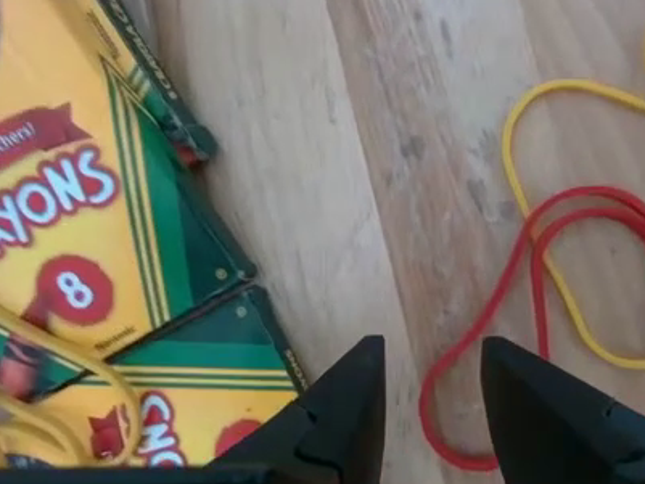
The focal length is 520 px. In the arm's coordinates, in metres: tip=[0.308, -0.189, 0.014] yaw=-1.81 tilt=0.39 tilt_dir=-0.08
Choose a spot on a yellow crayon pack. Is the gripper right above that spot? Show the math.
Yellow crayon pack: at (34, 195)
Going straight down, the gripper lands at: (434, 345)
Offset right in the image ≈ -0.085 m
Offset up in the image ≈ 0.034 m
Image right, in the arm's axes = (cos(yaw), sin(yaw)) = (cos(-1.81), sin(-1.81)) = (-0.237, -0.972)
Image up, in the arm's axes = (-sin(yaw), cos(yaw)) = (0.972, -0.237)
Move = offset right * image right + offset up * image up = -0.085 * (-0.237, -0.972) + 0.034 * (0.972, -0.237) = (0.053, 0.075) m
Goal = tip + move = (0.308, -0.189) + (0.053, 0.075) = (0.361, -0.114) m
Distance to move = sqrt(0.053^2 + 0.075^2) = 0.092 m
Lined up (within 0.02 m)? 0.092 >= 0.02, so no
